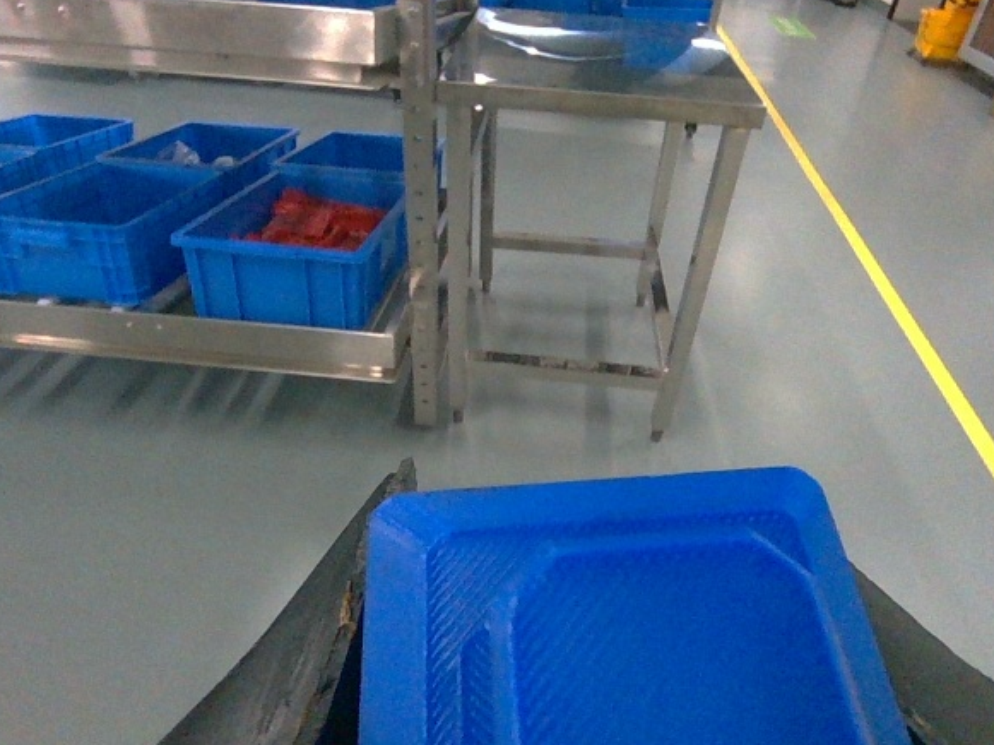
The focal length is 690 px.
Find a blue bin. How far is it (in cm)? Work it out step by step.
Position in the image: (657, 608)
Edge pixels: (366, 607), (863, 607)
Span in pixels = 863 - 366 = 497 px
Actual span ~ 4.7 cm
Depth = focal length * actual span / span in pixels = 690 * 4.7 / 497 = 6.5 cm
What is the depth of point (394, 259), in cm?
141.8
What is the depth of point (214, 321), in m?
1.255
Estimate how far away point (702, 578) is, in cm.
6.5
